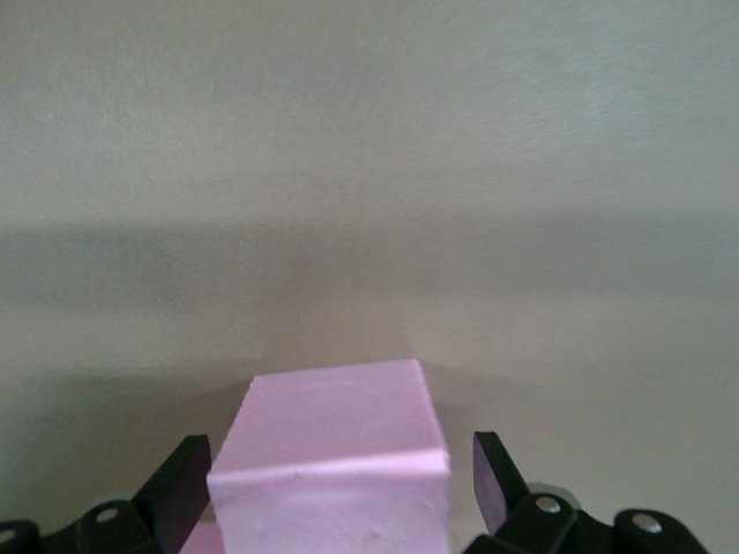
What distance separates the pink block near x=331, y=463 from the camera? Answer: 0.116 metres.
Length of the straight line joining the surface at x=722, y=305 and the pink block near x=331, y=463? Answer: 0.165 metres.
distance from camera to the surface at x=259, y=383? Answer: 0.164 metres.
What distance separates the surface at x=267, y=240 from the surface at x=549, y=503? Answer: 0.118 metres.
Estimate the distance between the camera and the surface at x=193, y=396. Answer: 0.172 metres.
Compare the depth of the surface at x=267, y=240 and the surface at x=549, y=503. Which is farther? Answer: The surface at x=267, y=240.
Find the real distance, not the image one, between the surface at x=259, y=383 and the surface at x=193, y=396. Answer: 0.029 metres.
